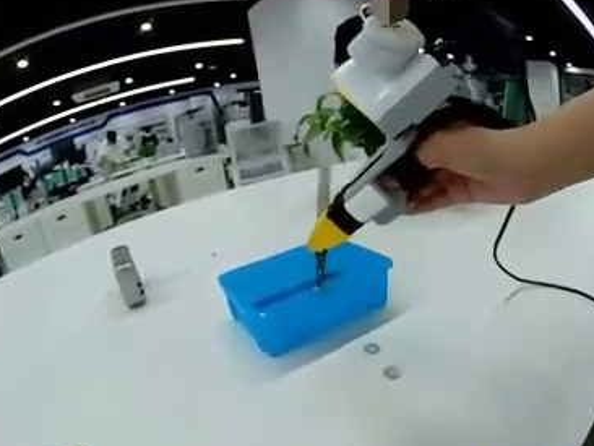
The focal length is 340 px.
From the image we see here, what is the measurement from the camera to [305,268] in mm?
439

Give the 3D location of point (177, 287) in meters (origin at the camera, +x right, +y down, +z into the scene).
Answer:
(-0.181, 0.094, 0.491)

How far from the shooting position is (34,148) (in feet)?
13.83

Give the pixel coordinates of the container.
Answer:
(279, 312)

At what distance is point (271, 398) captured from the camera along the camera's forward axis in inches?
10.24

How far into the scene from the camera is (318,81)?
2.93 metres

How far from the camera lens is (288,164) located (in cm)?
301.2

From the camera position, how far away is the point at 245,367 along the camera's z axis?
30.4cm

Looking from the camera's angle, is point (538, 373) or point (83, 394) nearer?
point (538, 373)

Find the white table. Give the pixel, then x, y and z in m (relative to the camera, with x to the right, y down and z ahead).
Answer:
(151, 425), at (-0.126, 0.169, 0.237)

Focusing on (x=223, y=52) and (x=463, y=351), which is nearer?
(x=463, y=351)

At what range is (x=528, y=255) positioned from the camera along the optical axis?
1.461 ft

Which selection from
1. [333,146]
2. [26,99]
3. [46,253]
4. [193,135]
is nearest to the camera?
[333,146]

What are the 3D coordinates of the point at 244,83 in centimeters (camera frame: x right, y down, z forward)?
(-81.4, -230.1, 521.9)

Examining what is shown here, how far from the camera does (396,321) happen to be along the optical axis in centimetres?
34.1

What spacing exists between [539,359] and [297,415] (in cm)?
23.4

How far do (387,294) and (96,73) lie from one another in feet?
18.36

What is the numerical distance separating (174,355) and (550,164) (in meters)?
0.38

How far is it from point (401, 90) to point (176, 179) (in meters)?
2.67
